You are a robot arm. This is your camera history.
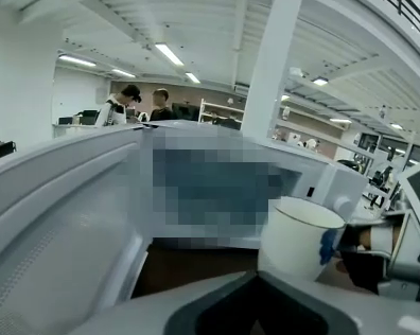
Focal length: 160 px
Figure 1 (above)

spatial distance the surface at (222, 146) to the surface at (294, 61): 3.521 m
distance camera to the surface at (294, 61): 2.660 m
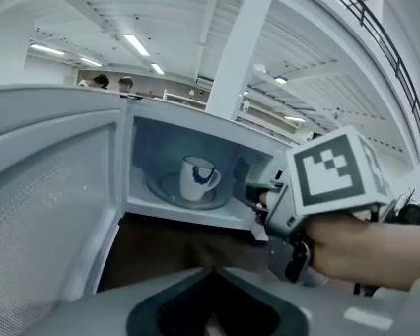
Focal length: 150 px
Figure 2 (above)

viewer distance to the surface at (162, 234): 0.281 m
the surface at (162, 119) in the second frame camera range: 0.244 m
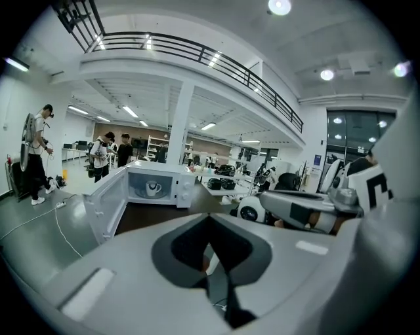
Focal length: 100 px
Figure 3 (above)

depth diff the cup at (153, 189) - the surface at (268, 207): 0.463 m
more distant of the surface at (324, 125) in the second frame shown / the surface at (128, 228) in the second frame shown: the surface at (324, 125) in the second frame shown
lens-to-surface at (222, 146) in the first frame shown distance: 0.264 m
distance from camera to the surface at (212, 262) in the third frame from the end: 0.296 m
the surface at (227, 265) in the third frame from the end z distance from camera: 0.289 m
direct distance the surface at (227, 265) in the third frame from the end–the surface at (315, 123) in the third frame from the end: 5.219 m
